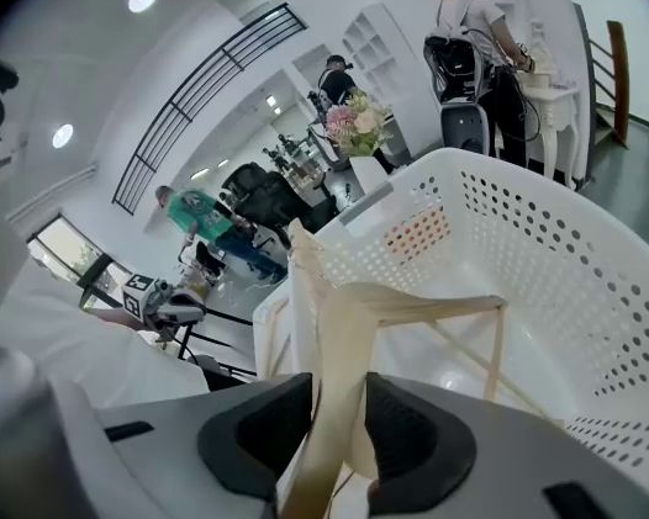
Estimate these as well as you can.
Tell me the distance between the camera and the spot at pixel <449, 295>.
0.286 m

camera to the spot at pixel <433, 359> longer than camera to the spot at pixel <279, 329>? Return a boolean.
false

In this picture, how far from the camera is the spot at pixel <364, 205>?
0.236 m

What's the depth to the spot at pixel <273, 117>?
3.691 m

